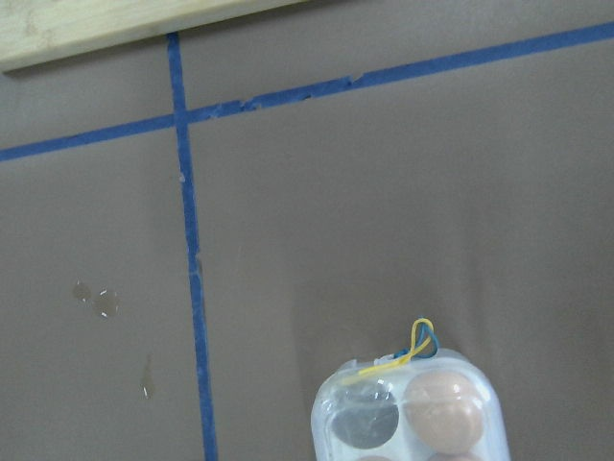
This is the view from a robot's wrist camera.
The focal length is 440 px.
As for point column 106, row 80 and point column 490, row 400, the farther away is point column 106, row 80.
